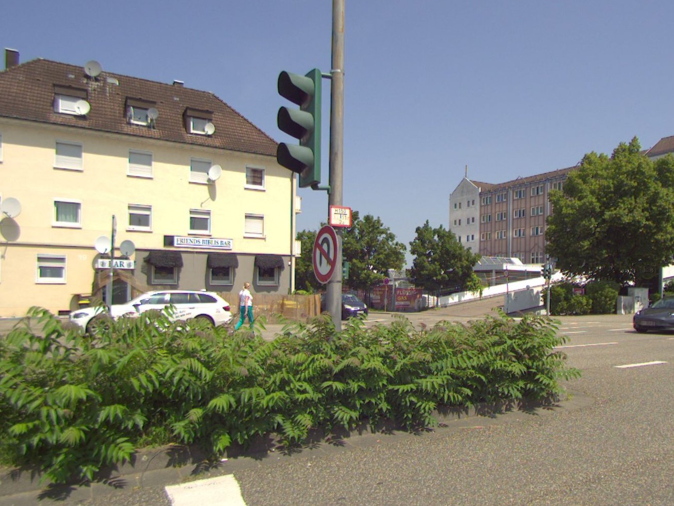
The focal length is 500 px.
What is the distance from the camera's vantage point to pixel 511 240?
251 ft

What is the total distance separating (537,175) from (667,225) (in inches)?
1850

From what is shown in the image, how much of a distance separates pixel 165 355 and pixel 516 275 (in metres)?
51.1

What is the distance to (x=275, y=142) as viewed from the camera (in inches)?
199

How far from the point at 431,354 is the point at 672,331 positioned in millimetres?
16067

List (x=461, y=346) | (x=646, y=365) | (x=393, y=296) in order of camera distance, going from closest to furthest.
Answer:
1. (x=461, y=346)
2. (x=646, y=365)
3. (x=393, y=296)

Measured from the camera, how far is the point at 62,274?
26273mm

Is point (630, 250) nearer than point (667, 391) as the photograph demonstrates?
No

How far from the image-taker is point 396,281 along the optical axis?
4501 cm

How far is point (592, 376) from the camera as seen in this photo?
25.2 ft

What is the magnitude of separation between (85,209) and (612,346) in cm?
2525

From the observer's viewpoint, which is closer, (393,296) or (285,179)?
(285,179)

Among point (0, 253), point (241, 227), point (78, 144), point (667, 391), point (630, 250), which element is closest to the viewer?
point (667, 391)

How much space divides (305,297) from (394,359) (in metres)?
21.7

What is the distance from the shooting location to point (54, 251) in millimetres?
26257

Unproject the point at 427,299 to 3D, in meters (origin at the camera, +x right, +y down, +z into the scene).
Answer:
(8.87, 4.33, 47.77)

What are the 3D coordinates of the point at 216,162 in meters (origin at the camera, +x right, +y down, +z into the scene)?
(-6.97, -5.02, 29.64)

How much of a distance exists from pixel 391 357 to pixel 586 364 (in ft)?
18.8

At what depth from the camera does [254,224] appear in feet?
102

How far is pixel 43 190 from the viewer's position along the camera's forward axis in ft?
85.7

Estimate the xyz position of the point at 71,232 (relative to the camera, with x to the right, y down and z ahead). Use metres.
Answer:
(-13.61, -0.98, 26.55)

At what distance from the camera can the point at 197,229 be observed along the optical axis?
29254 millimetres

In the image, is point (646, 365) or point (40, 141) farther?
point (40, 141)
